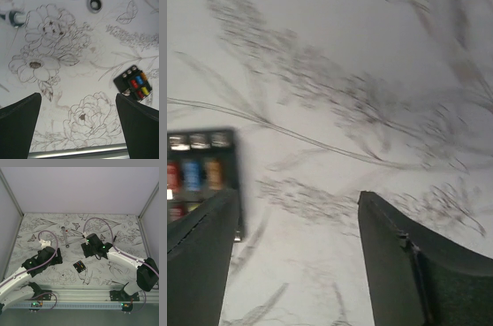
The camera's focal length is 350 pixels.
- How far must the jaws travel forward to reach the level of the fuse box near 190,174 in centimeters?
= 5.6
- Right or left: which way to slide the gripper toward the fuse box near 190,174?
= left
